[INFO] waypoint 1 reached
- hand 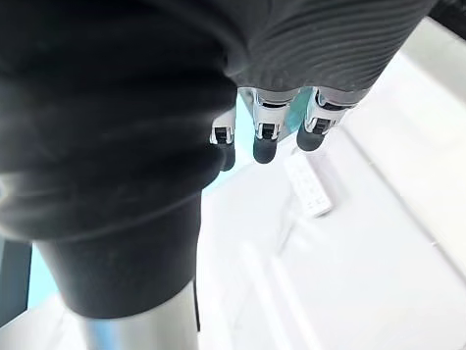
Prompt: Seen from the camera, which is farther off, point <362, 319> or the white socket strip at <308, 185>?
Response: the white socket strip at <308, 185>

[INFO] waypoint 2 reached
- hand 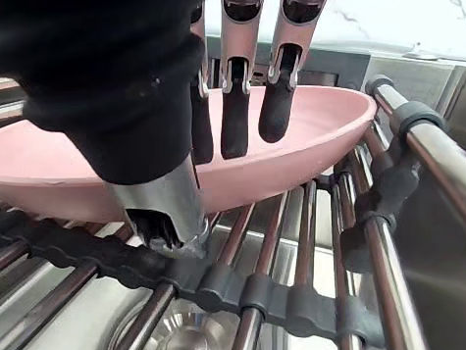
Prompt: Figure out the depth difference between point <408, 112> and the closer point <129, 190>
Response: 3.8 cm

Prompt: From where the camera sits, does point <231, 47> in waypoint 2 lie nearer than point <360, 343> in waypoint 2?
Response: no

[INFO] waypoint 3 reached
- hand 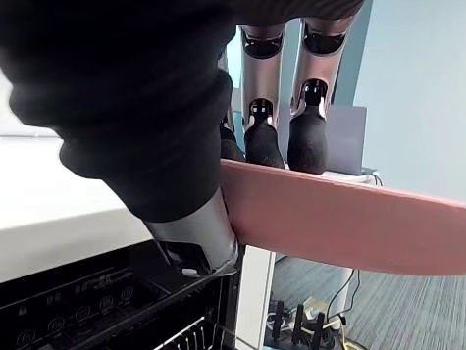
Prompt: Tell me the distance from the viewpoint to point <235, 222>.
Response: 11.1 cm

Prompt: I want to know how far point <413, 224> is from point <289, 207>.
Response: 4.0 cm

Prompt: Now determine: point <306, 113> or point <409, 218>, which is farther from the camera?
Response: point <306, 113>

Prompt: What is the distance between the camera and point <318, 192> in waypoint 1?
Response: 71.6 cm

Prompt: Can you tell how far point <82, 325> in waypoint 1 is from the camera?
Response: 6.1 cm

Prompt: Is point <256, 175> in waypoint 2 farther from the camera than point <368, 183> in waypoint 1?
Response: no

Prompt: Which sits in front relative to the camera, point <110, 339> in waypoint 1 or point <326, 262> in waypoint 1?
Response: point <110, 339> in waypoint 1

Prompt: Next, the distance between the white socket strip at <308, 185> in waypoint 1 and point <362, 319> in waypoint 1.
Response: 30.1 cm

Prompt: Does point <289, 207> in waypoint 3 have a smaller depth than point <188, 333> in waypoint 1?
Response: no

